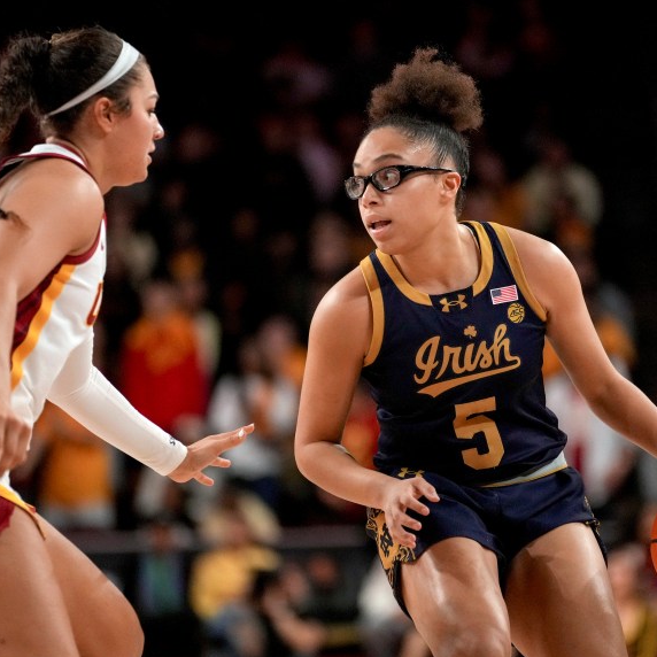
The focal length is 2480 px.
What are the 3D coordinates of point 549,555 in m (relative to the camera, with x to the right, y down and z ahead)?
(0.62, 0.63, 6.92)

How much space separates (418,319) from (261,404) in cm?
962

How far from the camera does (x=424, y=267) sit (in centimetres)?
735

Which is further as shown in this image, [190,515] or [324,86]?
[324,86]

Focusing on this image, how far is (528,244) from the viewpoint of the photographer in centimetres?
745

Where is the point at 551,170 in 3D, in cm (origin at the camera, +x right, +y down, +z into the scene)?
(181, -128, 2008)

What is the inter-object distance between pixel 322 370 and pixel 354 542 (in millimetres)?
8839

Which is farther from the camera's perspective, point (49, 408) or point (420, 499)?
point (49, 408)

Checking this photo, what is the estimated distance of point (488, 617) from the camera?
6.34 meters

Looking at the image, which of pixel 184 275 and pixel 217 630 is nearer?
pixel 217 630

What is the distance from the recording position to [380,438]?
7446 mm

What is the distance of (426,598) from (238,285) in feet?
39.8

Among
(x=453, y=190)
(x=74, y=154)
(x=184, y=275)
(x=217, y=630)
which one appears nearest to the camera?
(x=74, y=154)

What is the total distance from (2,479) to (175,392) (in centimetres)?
1128

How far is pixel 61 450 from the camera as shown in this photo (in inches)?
630

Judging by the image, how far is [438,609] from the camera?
255 inches

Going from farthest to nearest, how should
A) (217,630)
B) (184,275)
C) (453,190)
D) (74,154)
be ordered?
(184,275)
(217,630)
(453,190)
(74,154)

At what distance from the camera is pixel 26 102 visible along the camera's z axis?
20.7ft

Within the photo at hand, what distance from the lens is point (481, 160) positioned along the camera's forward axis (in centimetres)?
2038

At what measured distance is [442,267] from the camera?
24.1 feet

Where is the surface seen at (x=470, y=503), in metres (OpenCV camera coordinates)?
(0.40, 0.49, 7.01)

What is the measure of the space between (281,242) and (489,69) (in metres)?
3.71

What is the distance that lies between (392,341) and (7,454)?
84.2 inches
